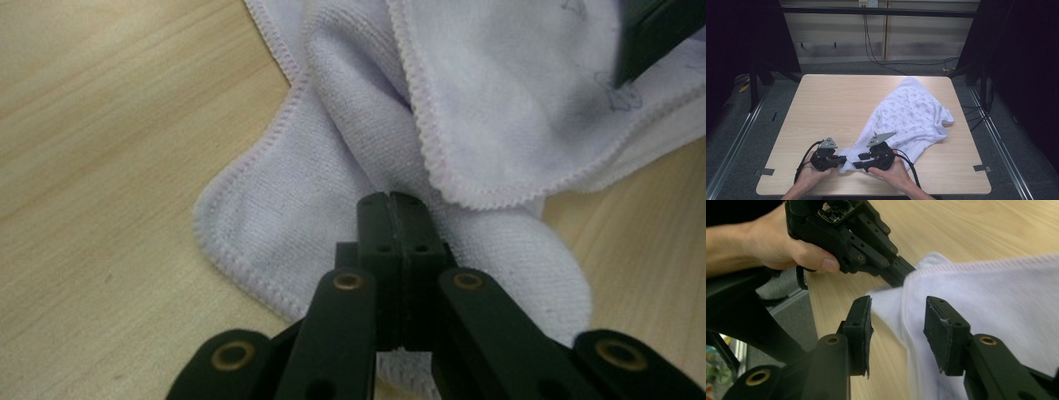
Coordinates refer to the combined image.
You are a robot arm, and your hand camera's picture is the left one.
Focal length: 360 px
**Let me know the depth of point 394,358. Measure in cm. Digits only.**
9.1

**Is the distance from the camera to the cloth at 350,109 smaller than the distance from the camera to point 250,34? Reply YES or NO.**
YES

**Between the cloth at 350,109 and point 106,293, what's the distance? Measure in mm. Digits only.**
86

